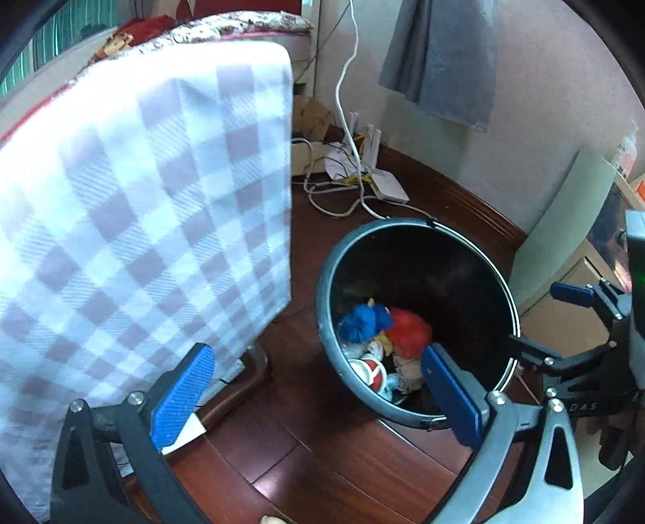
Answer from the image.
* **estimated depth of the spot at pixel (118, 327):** 9.4 centimetres.
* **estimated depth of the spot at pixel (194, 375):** 9.0 centimetres.
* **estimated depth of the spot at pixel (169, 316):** 12.3 centimetres.
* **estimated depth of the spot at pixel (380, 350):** 38.9 centimetres.
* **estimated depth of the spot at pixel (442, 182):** 69.6 centimetres.
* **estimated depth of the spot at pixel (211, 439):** 33.4 centimetres.
